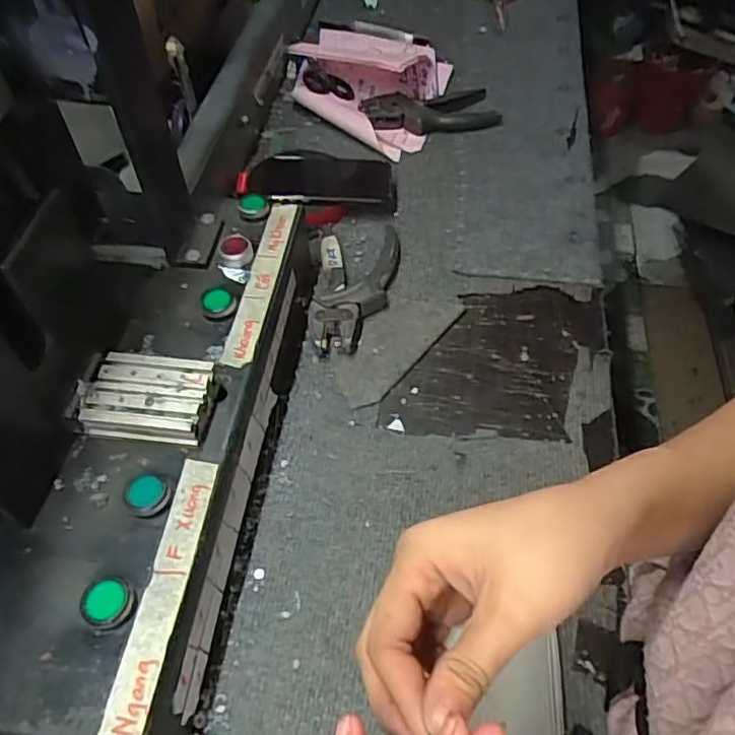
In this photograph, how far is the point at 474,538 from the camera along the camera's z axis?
0.801 ft

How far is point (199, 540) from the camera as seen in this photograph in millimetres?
387

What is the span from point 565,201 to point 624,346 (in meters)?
1.184

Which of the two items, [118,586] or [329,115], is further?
[329,115]

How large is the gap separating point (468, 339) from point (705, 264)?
137.2 cm

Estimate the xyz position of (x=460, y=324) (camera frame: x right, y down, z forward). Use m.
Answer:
(0.091, -0.042, 0.596)

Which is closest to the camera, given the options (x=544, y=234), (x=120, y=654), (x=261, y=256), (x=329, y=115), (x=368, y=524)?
(x=120, y=654)

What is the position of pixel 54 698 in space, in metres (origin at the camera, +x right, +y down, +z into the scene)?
(-0.171, 0.181, 0.334)

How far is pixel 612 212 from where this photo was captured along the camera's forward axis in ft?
6.825

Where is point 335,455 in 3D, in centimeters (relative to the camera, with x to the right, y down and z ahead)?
(-2.7, 7.3, 50.9)

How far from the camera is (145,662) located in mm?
344

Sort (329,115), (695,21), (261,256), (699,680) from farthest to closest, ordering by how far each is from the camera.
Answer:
(695,21), (329,115), (261,256), (699,680)

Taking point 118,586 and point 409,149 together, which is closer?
point 118,586

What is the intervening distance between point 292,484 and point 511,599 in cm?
28.5

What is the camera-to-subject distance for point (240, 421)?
0.440 metres

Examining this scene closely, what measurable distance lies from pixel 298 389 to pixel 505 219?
0.310 m

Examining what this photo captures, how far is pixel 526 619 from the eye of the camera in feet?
0.764

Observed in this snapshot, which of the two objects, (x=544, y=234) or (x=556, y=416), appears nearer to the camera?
(x=556, y=416)

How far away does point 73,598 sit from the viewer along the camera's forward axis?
0.362m

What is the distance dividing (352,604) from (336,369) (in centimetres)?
20.6

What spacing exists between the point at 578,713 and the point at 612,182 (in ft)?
7.244

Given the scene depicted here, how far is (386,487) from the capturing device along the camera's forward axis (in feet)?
1.624

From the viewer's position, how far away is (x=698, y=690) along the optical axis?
278mm
